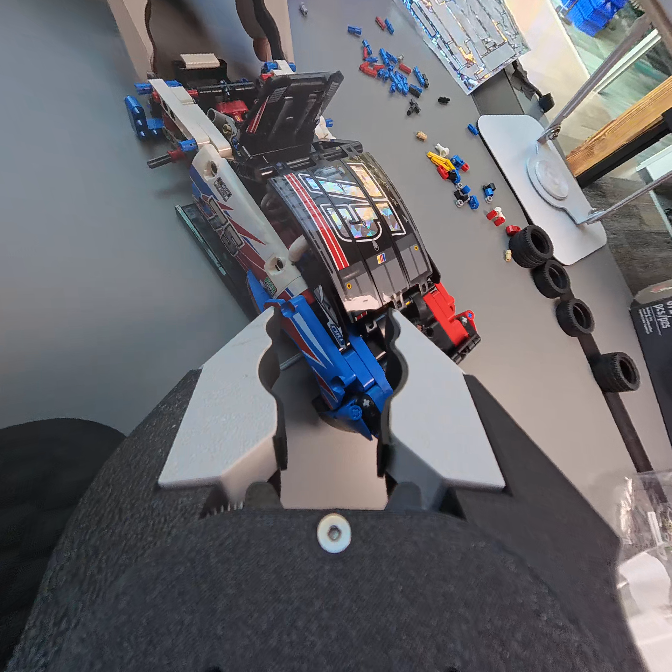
- Would the point at (413, 292) be farther from the viewpoint than the point at (281, 528)? Answer yes or no.
- Yes.
- Tell me how far it is between the point at (353, 382) and the point at (462, 81). Answer in inches. A rough figure will do. Use a full sentence.
- Taking depth into account, the point at (353, 382) and the point at (462, 81) are 18in apart.
- From where the camera sits, does the point at (462, 81) lie nearer than the point at (387, 146)? Answer yes or no.
- No.
- How far does the point at (250, 65) lie from the point of view of this shot? Answer in inches. A rough figure will do. Use a full sentence.
- Measured from the camera, the point at (250, 65) is 10in away.
- Find the distance between the point at (377, 181) and the camera. Answer in inches. A rough figure will do. Use a full sentence.
- Looking through the camera, the point at (377, 181) is about 6in away.
- Estimate the distance from the camera to the point at (353, 382). Answer in inches. A rough figure will do. Use a full sentence.
- The photo places the point at (353, 382) at a depth of 6in.
